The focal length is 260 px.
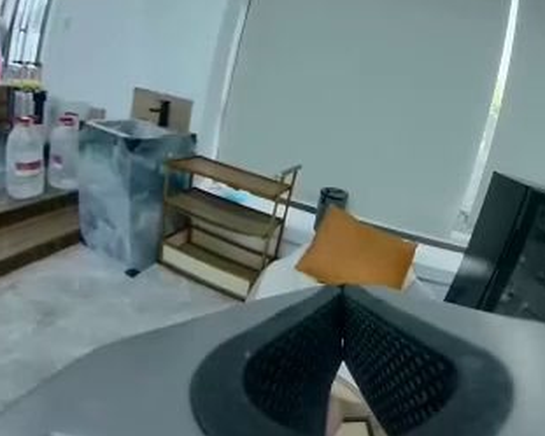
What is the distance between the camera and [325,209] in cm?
151.8

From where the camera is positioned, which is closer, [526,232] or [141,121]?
[526,232]

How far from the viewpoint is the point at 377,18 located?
1.182m

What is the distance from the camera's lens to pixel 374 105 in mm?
1379

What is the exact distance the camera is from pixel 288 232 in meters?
1.646

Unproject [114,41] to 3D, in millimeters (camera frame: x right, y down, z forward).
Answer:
(-1318, -1291, 1721)

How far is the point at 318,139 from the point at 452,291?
115.5cm

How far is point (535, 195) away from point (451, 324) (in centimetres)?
94.7

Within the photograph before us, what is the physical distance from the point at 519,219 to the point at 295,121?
1.325 metres

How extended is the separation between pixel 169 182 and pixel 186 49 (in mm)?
865

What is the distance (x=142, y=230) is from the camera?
1497mm

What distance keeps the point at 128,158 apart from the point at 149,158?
0.386ft

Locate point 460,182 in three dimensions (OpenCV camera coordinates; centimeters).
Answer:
(112.2, -17.3, 134.1)

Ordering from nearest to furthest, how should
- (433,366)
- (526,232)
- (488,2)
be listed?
1. (433,366)
2. (526,232)
3. (488,2)

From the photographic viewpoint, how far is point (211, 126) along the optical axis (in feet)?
5.662

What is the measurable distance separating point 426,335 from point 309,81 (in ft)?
5.438

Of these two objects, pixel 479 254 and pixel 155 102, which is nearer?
pixel 479 254

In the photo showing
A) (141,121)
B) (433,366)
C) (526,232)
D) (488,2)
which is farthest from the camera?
(141,121)

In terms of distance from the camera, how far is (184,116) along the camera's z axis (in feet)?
5.356

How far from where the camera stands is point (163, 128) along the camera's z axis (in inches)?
62.08

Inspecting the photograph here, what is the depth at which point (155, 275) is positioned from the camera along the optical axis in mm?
1593

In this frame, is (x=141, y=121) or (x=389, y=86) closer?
(x=389, y=86)

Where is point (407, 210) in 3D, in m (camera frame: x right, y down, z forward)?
(0.832, -0.020, 1.523)
